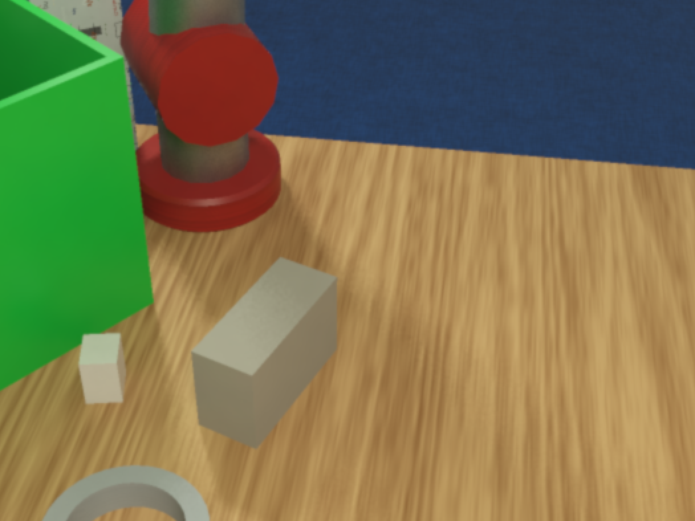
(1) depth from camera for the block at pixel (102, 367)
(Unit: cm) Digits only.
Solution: 82
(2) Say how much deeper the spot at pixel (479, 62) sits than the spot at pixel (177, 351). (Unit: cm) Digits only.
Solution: 190
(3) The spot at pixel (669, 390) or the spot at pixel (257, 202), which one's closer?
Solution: spot at pixel (669, 390)
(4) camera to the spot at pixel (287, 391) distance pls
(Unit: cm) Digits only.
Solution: 82
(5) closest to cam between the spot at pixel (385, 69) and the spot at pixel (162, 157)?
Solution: spot at pixel (162, 157)
